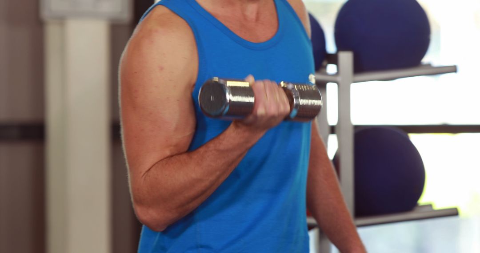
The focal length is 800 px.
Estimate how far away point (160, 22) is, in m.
1.492
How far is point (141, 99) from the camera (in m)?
1.478
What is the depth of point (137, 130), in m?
1.490
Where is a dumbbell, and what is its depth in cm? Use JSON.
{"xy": [244, 99], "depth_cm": 134.6}
